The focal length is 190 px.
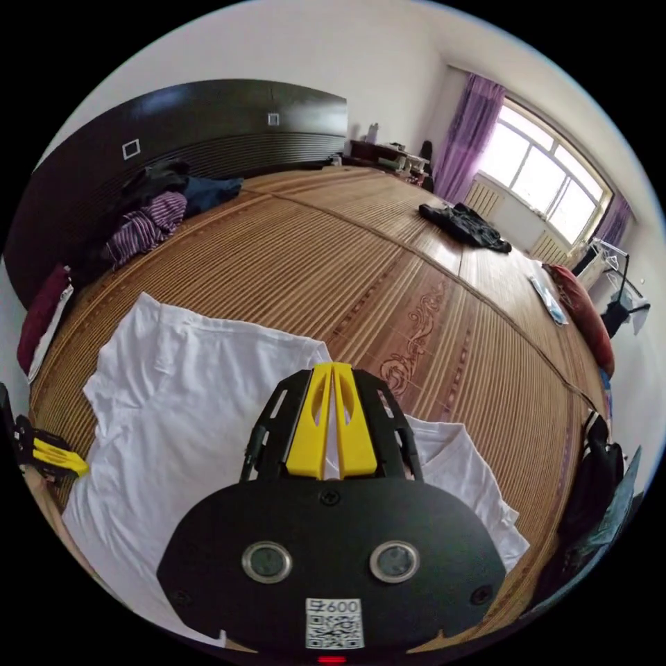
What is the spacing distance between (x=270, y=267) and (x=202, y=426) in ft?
1.132

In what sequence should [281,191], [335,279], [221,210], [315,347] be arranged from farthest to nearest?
[281,191] → [221,210] → [335,279] → [315,347]

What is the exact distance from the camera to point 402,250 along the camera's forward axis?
0.515m

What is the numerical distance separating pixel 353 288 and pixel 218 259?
33.1 centimetres

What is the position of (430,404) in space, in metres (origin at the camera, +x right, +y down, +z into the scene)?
(0.171, 0.105, 0.296)

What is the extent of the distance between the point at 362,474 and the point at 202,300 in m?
0.414

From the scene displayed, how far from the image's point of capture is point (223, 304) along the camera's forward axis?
1.132 ft

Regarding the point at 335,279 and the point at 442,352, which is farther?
the point at 335,279

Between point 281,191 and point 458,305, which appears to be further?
point 281,191

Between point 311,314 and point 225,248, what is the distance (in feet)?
1.028

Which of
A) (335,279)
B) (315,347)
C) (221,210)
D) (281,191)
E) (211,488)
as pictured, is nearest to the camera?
(211,488)

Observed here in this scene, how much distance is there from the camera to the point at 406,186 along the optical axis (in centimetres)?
107.7

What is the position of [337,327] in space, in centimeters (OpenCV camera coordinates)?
(1.5, -2.6, 35.0)

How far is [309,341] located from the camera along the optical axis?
0.320 meters

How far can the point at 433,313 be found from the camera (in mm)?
400

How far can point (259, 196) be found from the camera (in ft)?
2.038

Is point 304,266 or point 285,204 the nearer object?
point 304,266

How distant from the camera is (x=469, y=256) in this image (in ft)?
1.972

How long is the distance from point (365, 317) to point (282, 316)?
0.514 feet

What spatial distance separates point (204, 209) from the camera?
53.2 cm

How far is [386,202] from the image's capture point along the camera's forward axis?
753 mm

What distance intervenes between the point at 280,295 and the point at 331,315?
109 millimetres

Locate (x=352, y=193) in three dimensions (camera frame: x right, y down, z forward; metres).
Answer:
(0.105, -0.681, 0.750)
